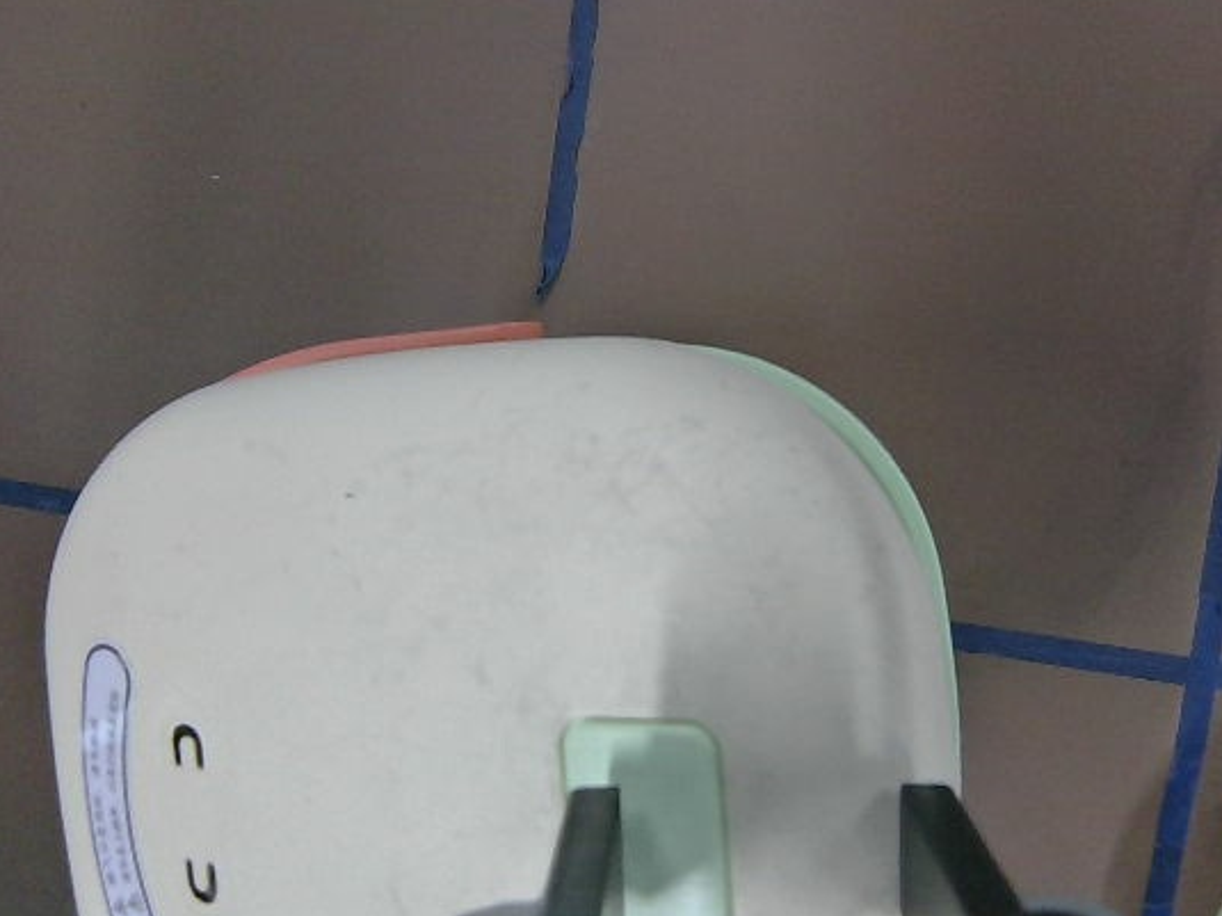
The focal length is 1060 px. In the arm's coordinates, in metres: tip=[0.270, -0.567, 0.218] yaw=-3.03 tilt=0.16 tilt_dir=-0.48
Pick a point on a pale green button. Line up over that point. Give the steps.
Pale green button: at (645, 796)
Spot straight below the gripper: (762, 848)
Offset right in the picture: about -0.017 m
Offset up in the picture: about 0.008 m
Picture right, in the arm's axes = (cos(yaw), sin(yaw)) = (cos(-3.03), sin(-3.03)) = (-0.994, -0.111)
Picture up, in the arm's axes = (-sin(yaw), cos(yaw)) = (0.111, -0.994)
Move = offset right * picture right + offset up * picture up = -0.017 * (-0.994, -0.111) + 0.008 * (0.111, -0.994) = (0.018, -0.006) m
New position = tip + move = (0.270, -0.567) + (0.018, -0.006) = (0.288, -0.573) m
Distance to move = sqrt(0.018^2 + (-0.006)^2) = 0.019 m
Already lined up (within 0.02 m)? 0.019 < 0.02, so yes
